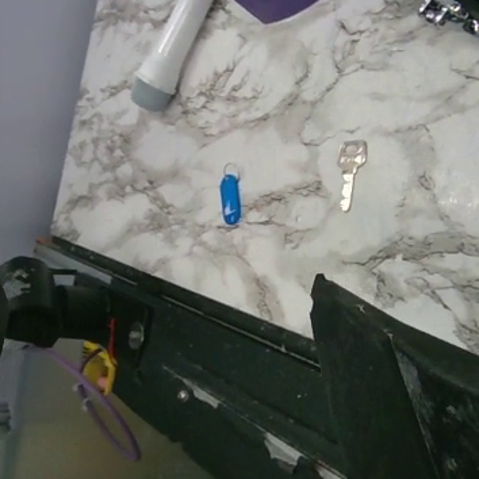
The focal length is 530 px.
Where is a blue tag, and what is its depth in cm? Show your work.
Pixel: (232, 203)
Opposite edges: (230, 175), (230, 225)
Size in pixels = 225 − 175 = 50 px
True size ≈ 4.7 cm
Depth = focal length × true size ÷ size in pixels = 530 × 4.7 ÷ 50 = 49.8 cm
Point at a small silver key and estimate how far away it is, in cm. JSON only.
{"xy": [355, 149], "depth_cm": 38.9}
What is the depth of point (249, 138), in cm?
48.8
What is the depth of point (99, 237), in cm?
70.9
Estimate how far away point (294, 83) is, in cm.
45.2
